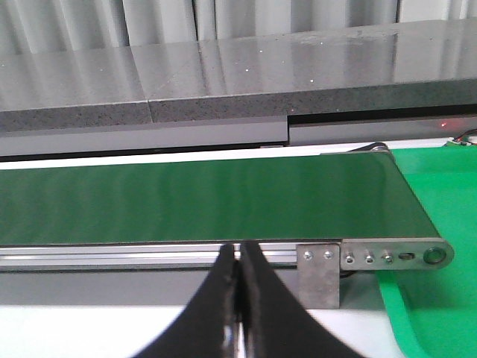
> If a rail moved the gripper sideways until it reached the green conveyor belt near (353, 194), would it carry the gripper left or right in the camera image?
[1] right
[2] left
1
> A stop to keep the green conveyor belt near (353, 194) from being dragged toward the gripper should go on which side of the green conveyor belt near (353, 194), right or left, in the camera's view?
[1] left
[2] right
1
